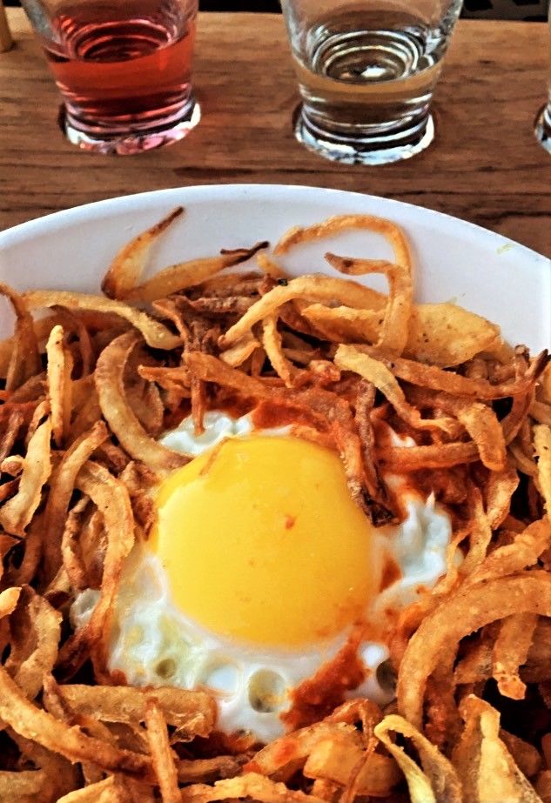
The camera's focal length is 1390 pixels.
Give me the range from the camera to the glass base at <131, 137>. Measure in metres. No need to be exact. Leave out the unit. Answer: 0.37
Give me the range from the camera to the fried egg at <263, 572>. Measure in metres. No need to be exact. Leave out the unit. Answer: 0.26
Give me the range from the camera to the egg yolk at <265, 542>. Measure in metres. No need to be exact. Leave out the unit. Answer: 0.27
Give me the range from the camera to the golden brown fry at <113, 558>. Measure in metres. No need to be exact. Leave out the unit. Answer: 0.27
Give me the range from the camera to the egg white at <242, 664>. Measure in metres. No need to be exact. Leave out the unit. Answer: 0.26
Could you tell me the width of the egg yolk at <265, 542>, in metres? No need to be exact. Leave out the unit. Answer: 0.04
